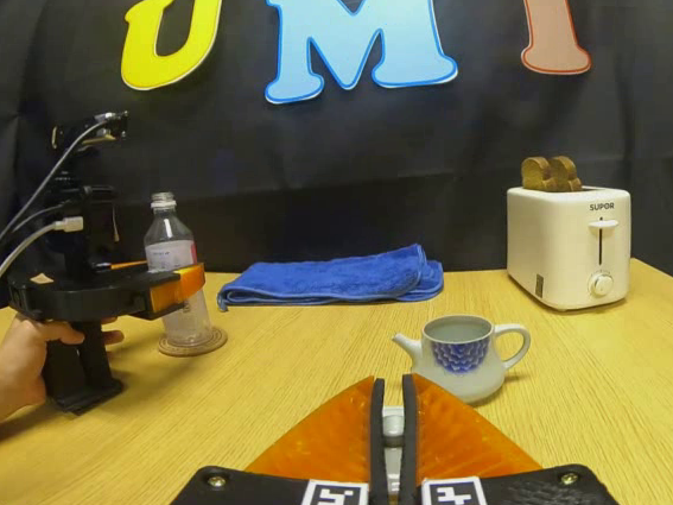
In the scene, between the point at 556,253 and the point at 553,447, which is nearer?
the point at 553,447

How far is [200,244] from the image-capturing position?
0.76 metres

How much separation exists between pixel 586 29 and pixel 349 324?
734mm

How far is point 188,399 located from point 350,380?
0.16 m

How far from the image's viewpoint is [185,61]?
24.96 inches

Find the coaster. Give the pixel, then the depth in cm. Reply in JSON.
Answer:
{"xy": [197, 349], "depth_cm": 43.3}

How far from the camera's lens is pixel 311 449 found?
9.8 centimetres

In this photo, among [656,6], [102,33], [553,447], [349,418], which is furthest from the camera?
[102,33]

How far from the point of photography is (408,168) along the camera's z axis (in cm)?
62.3

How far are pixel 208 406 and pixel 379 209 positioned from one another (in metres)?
0.47

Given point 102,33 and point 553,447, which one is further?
point 102,33

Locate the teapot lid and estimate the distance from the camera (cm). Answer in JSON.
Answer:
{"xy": [393, 425], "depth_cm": 10.8}

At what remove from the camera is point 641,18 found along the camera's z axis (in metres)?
0.42

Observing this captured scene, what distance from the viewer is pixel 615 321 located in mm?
352

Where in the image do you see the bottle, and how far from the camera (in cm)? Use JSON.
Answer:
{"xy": [170, 247], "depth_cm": 37.7}

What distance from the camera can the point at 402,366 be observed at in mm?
363

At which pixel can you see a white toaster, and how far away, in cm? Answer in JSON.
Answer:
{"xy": [569, 245], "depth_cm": 38.0}

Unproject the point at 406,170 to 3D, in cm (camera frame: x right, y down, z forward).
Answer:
(11.8, -15.8, 62.4)

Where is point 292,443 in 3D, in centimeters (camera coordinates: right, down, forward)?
(-1.5, 6.5, 10.1)

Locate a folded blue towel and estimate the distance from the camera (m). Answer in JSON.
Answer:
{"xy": [334, 277], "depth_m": 0.600}

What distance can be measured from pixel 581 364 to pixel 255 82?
27.72 inches

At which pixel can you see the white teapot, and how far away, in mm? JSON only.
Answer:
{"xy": [464, 357], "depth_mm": 269}

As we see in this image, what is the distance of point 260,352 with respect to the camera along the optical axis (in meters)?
0.43
